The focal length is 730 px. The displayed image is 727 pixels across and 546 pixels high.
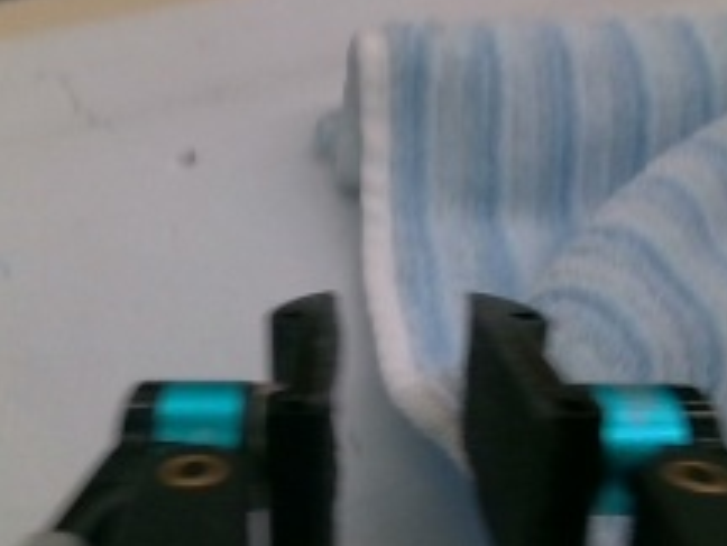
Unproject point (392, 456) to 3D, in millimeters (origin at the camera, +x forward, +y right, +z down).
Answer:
(133, 5, 34)

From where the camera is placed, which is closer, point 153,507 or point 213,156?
point 153,507

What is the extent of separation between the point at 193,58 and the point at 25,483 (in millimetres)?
156

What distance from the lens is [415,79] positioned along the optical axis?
0.175 metres

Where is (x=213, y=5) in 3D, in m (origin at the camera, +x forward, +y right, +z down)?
(0.269, -0.055, -0.097)

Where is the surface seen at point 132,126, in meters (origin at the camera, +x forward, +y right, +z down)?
(0.212, -0.067, -0.043)

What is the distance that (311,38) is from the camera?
9.96 inches

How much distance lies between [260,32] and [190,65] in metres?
0.031

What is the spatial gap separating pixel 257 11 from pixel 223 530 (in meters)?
0.238

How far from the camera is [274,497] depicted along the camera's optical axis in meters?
0.077

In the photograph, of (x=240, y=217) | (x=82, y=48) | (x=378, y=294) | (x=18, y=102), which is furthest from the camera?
(x=82, y=48)

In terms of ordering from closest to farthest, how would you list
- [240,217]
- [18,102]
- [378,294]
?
1. [378,294]
2. [240,217]
3. [18,102]

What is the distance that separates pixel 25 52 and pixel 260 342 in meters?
0.152

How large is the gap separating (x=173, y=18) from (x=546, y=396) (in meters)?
0.226

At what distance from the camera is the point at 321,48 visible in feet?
0.814

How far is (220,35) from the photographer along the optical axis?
0.832 feet

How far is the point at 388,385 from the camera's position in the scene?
0.136 meters

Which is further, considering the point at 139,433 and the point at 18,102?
the point at 18,102

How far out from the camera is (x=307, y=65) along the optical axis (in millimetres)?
240

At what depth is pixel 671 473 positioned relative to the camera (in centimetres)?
7.1

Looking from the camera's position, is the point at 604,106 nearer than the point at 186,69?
Yes

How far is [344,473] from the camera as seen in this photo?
0.439 feet

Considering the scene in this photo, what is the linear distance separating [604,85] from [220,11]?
0.496 ft
